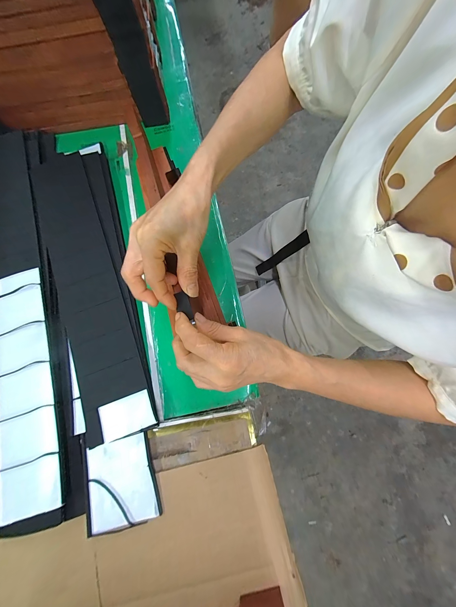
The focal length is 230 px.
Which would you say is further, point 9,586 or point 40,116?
point 40,116

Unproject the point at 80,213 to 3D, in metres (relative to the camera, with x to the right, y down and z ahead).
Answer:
(-0.261, -0.159, 0.413)

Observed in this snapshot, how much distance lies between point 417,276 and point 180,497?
38.3 centimetres

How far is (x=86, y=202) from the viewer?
418mm

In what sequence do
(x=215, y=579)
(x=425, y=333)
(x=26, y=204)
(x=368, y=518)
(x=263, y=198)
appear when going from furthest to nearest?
1. (x=263, y=198)
2. (x=368, y=518)
3. (x=26, y=204)
4. (x=215, y=579)
5. (x=425, y=333)

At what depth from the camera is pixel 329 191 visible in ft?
0.786

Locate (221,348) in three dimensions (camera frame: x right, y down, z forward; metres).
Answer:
(-0.006, 0.040, 0.209)

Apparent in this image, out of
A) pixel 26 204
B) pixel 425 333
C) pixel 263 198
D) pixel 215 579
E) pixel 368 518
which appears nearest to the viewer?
pixel 425 333

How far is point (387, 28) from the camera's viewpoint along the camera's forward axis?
0.502 feet

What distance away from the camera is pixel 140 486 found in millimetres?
327

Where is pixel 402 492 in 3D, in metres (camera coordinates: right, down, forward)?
(0.675, 0.730, 0.899)

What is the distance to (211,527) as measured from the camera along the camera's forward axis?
312 millimetres

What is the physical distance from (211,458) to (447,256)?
1.164 ft

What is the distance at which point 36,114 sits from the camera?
44.0cm

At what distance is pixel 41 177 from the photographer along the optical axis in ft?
1.406

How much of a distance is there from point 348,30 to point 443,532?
1416 millimetres

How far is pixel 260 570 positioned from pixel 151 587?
5.64 inches

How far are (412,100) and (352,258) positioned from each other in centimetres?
11.6

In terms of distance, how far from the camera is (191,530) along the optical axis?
12.29 inches

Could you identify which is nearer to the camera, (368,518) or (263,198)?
(368,518)

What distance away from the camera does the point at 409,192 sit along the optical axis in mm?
175

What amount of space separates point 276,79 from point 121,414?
0.449m

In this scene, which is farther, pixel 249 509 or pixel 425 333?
pixel 249 509
